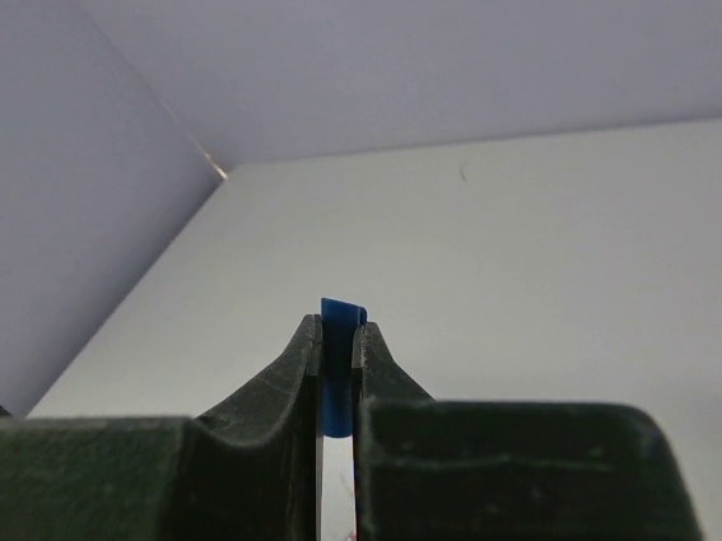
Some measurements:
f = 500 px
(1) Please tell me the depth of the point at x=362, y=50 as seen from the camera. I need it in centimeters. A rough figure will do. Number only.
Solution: 61
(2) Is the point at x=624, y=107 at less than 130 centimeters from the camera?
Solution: yes
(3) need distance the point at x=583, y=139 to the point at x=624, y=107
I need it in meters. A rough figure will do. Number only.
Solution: 0.05
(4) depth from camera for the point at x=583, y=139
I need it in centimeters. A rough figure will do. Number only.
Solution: 55
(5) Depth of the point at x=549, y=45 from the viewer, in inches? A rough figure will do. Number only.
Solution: 20
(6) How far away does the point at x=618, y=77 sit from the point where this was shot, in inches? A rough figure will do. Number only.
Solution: 20
